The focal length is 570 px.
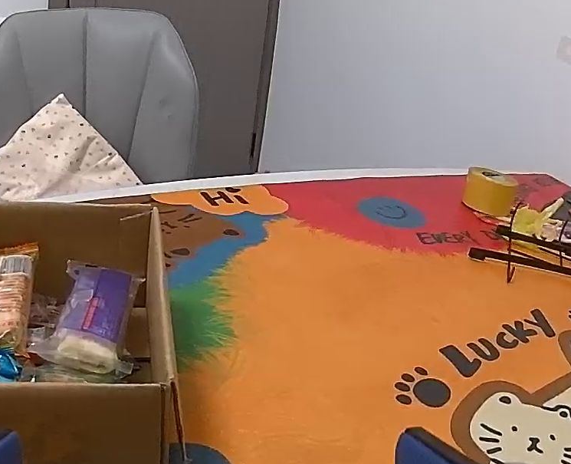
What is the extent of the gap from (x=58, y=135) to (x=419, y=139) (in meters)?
0.948

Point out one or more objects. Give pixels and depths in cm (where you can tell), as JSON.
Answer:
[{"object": "orange biscuit pack", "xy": [4, 297], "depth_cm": 37.2}, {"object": "grey chair", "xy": [86, 92], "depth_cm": 115.8}, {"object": "open cardboard box", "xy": [33, 437]}, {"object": "purple pack", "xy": [94, 314], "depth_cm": 35.1}, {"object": "mat", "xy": [332, 322], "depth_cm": 51.7}]

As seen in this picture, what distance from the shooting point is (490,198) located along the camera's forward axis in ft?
2.648

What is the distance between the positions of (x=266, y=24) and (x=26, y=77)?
1.314 m

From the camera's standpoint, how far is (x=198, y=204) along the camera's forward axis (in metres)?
0.691

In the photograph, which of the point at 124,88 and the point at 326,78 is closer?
the point at 124,88

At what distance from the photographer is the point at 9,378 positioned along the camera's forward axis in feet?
1.101

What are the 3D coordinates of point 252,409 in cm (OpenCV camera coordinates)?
(-2.3, 12.9, 40.3)

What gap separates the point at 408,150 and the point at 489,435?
1258 mm

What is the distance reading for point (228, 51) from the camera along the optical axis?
218.1cm

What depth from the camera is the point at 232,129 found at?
92.58 inches

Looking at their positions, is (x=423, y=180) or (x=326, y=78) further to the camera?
(x=326, y=78)

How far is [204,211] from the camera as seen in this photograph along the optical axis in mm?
677

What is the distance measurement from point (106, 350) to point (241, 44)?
2031mm

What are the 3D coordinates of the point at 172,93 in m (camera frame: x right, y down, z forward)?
(-0.227, -0.291, 1.151)

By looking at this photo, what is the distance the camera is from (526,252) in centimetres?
72.3

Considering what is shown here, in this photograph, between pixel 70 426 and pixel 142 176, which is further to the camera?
pixel 142 176

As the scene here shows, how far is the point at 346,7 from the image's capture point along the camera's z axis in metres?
1.776
